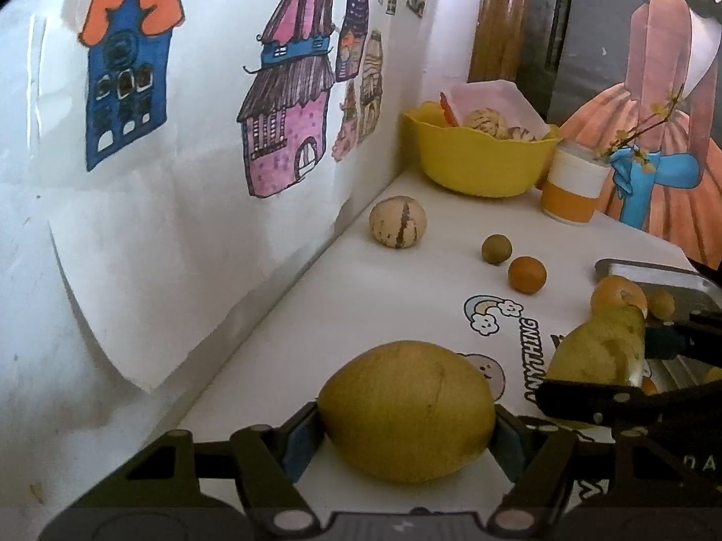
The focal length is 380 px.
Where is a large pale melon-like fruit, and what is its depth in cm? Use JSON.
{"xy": [407, 412], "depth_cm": 12.1}
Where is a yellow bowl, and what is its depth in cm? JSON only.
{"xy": [464, 160], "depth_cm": 41.3}
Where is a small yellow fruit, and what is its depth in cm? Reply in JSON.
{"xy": [498, 250], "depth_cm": 31.7}
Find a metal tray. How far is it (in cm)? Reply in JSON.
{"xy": [693, 291], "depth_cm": 35.1}
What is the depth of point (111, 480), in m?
0.057
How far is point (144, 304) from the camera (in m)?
0.108
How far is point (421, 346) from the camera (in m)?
0.139
